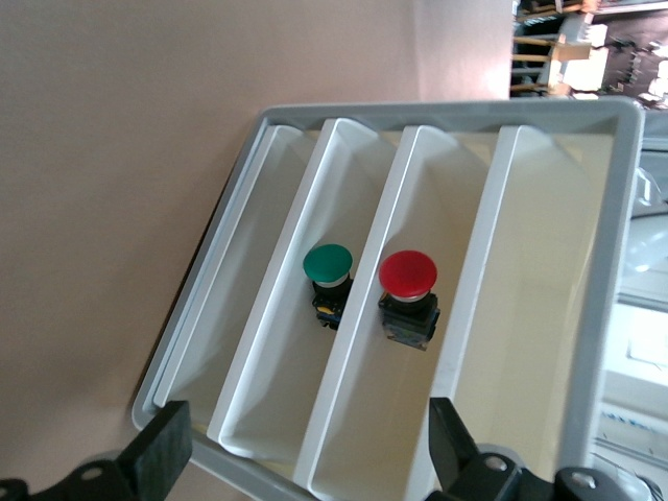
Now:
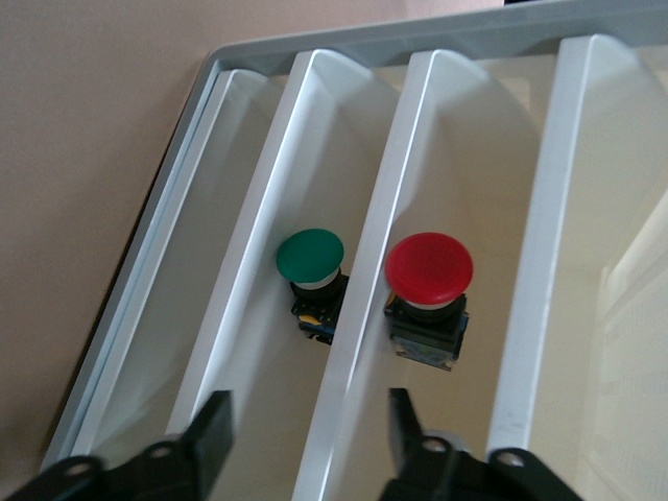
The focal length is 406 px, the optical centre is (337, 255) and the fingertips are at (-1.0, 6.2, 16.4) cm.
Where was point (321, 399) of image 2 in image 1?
[328, 369]
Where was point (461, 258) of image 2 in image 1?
[429, 267]
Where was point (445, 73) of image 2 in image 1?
[427, 140]
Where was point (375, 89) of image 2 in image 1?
[380, 145]
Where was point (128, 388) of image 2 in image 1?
[192, 357]
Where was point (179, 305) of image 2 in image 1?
[229, 299]
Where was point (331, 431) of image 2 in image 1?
[333, 392]
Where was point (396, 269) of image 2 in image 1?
[385, 274]
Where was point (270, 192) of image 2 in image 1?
[303, 217]
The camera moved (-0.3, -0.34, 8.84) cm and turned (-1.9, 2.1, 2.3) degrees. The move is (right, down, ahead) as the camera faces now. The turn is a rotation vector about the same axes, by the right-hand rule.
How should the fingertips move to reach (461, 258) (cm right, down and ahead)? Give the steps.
Match in image 1: (429, 267)
Lens distortion: small
Corrected for the turn = (429, 267) rotated by (1.9, -2.1, -2.3) degrees = (414, 250)
Disparity in x = 414 − 461 = -47 px
Pixels from centre = 414 − 337 = 77 px
Depth = (focal length × move right − pixels from centre × move ahead) / disparity = (406 × (-0.3) − 77 × 8.84) / (-47) = (-121.8 − 680.68) / (-47) = -802.48 / (-47) = 17.1 cm
Right of the camera = (x − centre x) × depth / focal length = (461 − 337) × 17.1 / 406 = 5.2 cm
Down from the camera = (y − centre y) × depth / focal length = (258 − 255) × 17.1 / 406 = 0.1 cm
Offset = (right, down, depth) − fingertips = (5.2, 0.1, 17.1) − (-1.0, 6.2, 16.4) = (6.2, -6.1, 0.7) cm
Between the fingers? no
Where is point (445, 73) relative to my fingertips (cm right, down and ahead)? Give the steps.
Match in image 1: (427, 140)
Lens distortion: small
Corrected for the turn = (427, 140) rotated by (1.9, -2.1, -2.3) degrees = (407, 123)
Disparity in y = 123 − 73 = 50 px
Pixels from centre = 123 − 255 = -132 px
Depth = (focal length × move down − pixels from centre × move ahead) / disparity = (406 × (-0.34) − (-132) × 8.84) / 50 = (-138.04 − (-1166.88)) / 50 = 1028.84 / 50 = 20.6 cm
Right of the camera = (x − centre x) × depth / focal length = (445 − 337) × 20.6 / 406 = 5.5 cm
Down from the camera = (y − centre y) × depth / focal length = (73 − 255) × 20.6 / 406 = -9.2 cm
Offset = (right, down, depth) − fingertips = (5.5, -9.2, 20.6) − (-1.0, 6.2, 16.4) = (6.5, -15.4, 4.2) cm
Between the fingers? no
